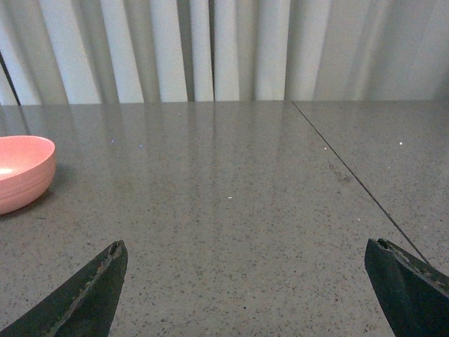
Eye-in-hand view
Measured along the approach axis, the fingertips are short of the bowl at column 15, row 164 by 0.27 metres.
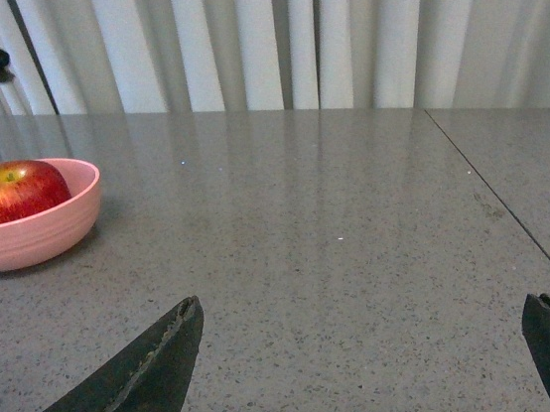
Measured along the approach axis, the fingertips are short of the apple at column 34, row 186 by 0.22 metres.
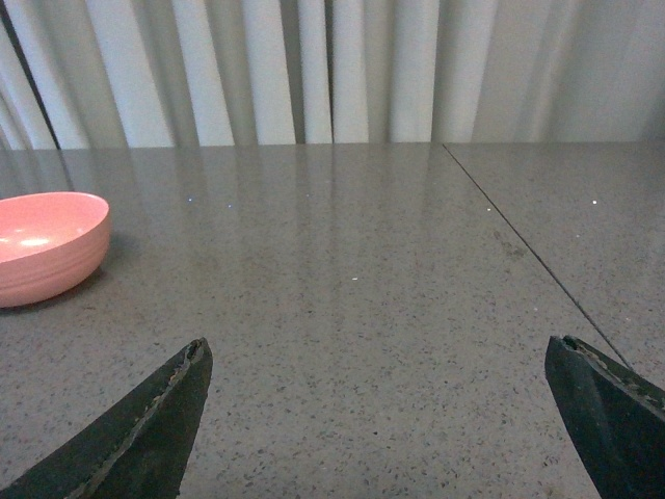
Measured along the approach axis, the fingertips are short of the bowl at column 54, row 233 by 0.27 metres.
